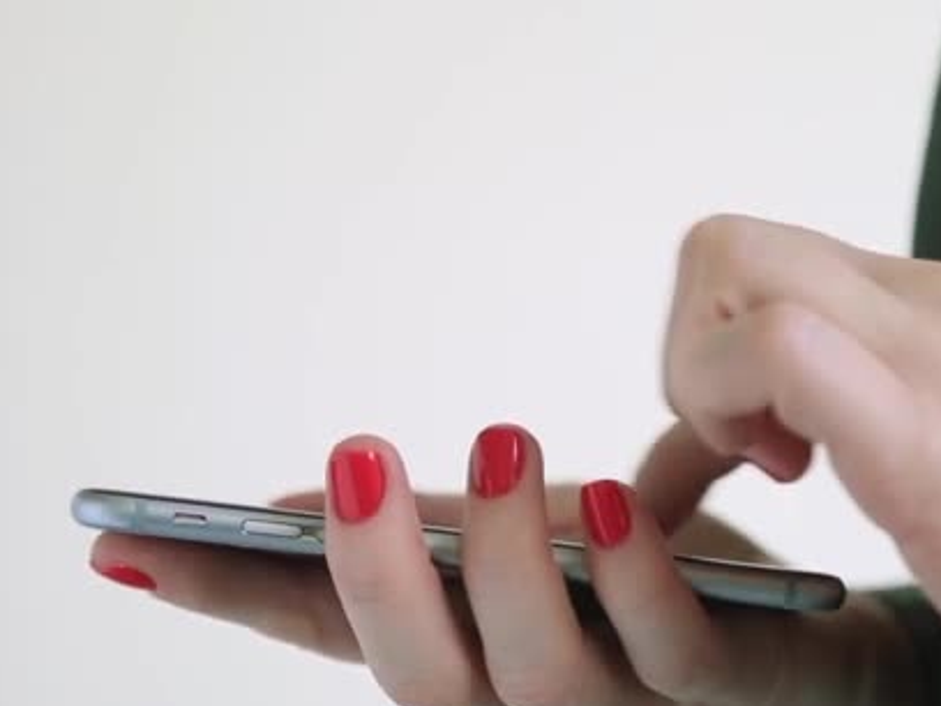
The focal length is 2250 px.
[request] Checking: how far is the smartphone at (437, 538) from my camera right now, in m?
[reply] 0.404
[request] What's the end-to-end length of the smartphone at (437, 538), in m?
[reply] 0.136
